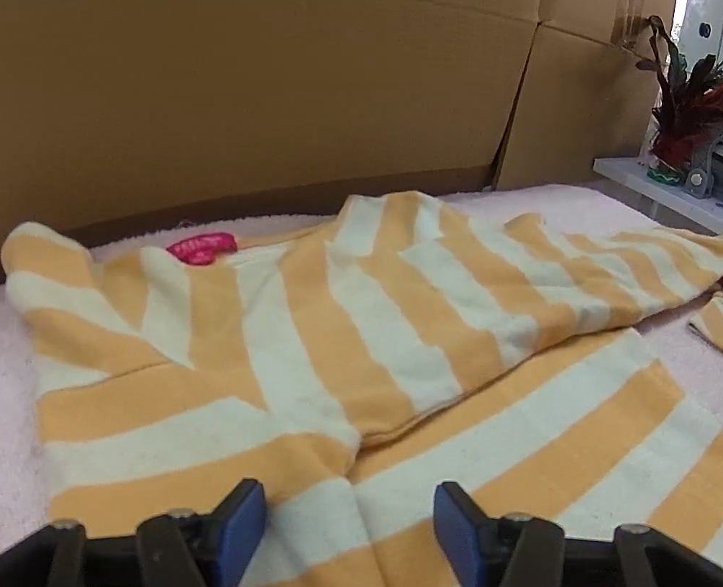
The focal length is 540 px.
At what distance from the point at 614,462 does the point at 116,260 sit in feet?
0.84

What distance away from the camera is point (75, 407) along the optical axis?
0.18 metres

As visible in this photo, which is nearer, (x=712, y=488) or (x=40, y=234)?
(x=712, y=488)

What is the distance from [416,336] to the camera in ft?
0.79

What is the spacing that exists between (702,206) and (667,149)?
8.2cm

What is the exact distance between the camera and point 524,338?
24.6 centimetres

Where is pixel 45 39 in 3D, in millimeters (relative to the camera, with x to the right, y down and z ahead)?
(-164, -140, 225)

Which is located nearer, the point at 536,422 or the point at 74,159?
the point at 536,422

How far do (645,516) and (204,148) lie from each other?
1.006 ft

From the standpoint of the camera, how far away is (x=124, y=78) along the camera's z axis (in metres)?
0.27

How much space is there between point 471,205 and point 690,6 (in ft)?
1.94

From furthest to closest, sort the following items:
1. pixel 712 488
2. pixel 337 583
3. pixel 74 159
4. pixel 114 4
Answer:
1. pixel 74 159
2. pixel 114 4
3. pixel 712 488
4. pixel 337 583

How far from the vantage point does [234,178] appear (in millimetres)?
345

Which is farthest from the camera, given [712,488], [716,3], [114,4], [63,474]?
[716,3]

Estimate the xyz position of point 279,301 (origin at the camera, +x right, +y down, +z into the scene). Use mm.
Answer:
(-38, 3, 250)

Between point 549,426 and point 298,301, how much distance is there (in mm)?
127

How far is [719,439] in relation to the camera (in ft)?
0.65

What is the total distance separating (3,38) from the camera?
21.0 cm

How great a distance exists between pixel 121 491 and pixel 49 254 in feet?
0.47

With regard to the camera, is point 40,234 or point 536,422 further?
point 40,234

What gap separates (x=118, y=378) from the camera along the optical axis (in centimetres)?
19.0

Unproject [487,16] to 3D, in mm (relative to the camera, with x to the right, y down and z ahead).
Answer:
(96, -217, 369)

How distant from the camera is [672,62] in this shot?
0.54 m
